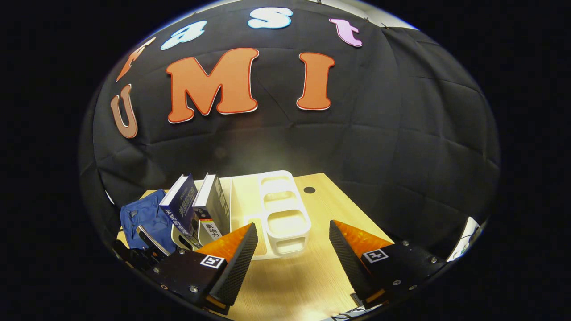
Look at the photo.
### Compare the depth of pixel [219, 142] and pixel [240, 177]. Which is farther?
Pixel [219, 142]

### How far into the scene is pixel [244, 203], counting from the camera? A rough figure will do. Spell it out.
Forty-four centimetres

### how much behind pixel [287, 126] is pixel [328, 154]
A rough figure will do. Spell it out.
Fourteen centimetres

